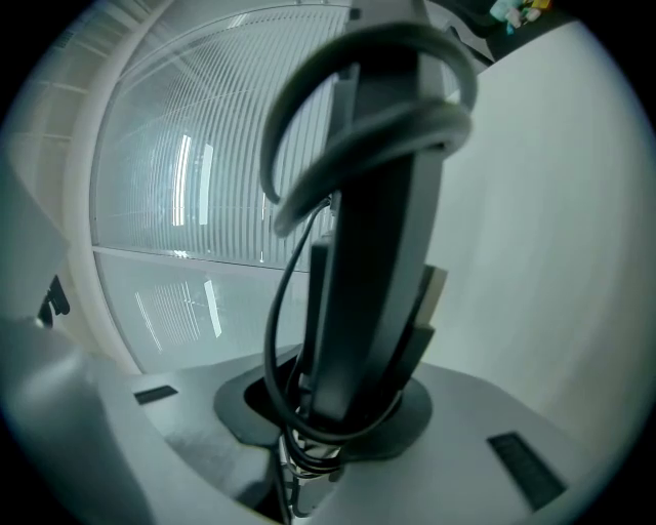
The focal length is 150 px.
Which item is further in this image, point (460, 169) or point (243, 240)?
point (243, 240)

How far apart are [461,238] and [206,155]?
0.616 m

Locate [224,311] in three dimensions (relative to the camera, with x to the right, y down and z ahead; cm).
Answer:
(-34.8, 16.2, 45.2)

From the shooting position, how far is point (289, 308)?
447 mm

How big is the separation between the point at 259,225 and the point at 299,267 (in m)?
0.155

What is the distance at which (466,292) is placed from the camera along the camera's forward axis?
0.172 m

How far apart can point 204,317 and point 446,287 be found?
0.705m

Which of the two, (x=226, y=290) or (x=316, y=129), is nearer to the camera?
(x=316, y=129)

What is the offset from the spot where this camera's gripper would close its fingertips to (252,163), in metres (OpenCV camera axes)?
(-0.186, -0.307, 0.226)

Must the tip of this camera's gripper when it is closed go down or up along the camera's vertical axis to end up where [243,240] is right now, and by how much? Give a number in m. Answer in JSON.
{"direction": "up", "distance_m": 0.116}

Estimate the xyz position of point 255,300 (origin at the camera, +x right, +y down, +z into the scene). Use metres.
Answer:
(-0.223, 0.116, 0.443)

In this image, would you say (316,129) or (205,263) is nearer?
(316,129)

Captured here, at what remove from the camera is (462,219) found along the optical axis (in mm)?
190

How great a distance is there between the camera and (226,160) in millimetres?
324

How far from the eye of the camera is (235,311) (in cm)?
45.3

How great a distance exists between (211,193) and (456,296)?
592 mm

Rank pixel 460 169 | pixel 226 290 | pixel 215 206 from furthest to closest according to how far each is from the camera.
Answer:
1. pixel 226 290
2. pixel 215 206
3. pixel 460 169

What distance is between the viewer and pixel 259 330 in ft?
1.546

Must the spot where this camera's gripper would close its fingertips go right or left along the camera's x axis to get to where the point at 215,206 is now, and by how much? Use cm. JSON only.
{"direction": "left", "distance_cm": 30.7}

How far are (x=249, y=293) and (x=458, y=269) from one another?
506 mm

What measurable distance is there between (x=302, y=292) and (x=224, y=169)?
15.94 inches

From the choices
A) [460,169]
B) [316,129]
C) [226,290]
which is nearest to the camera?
[460,169]

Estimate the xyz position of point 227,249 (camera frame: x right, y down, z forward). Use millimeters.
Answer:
(-292, -39, 399)

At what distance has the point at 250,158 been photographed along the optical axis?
12.90 inches

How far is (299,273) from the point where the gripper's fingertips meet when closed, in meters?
0.306

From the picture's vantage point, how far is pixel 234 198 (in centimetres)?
35.8

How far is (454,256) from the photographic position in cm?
20.3
